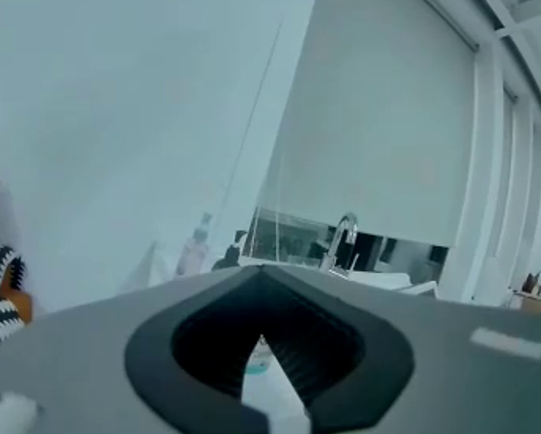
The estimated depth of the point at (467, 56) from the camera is 129.2 cm.
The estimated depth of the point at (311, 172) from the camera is 93.3 cm.
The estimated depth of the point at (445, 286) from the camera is 154.6 cm.
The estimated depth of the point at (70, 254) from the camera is 54.4 cm.
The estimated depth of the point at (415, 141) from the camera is 114.1 cm.
